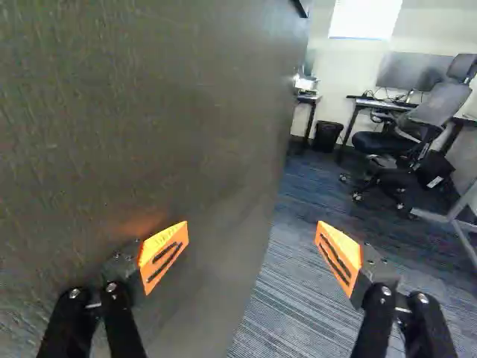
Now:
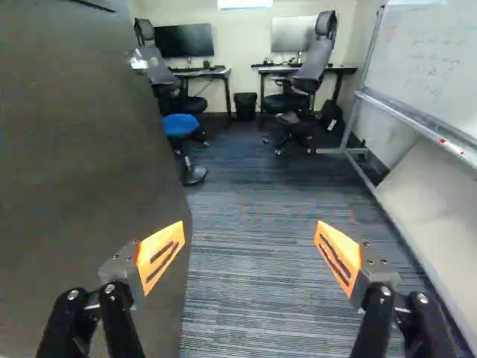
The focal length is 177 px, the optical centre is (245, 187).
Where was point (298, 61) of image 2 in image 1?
[406, 100]
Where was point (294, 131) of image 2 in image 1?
[383, 178]
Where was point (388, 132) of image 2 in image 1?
out of view
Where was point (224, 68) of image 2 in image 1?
[316, 94]
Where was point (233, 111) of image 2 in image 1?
[311, 138]
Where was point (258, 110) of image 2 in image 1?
[338, 143]
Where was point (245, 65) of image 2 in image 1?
[339, 94]
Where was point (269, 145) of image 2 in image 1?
[346, 185]
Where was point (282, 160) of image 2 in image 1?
[360, 208]
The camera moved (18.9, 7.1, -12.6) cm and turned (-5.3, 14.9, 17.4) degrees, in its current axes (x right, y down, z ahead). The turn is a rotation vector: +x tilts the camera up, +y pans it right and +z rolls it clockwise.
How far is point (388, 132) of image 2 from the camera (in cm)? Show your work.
Match in image 1: out of view, so can't triangulate
Depth by eye ≈ 158.2 cm
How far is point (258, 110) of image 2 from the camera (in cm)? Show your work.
Match in image 1: (338, 143)
Lens distortion: small
Without the rotation = (338, 143) rotated by (5.3, -14.9, -17.4) degrees = (270, 112)
Parallax in x = 270 − 258 = 12 px
Pixels from centre = 270 − 245 = 25 px
Depth = (focal length × move right − pixels from centre × move ahead) ÷ parallax = (177 × 18.9 − 25 × (-12.6)) ÷ 12 = (3345.3 − (-315)) ÷ 12 = 3660.3 ÷ 12 = 305.0 cm
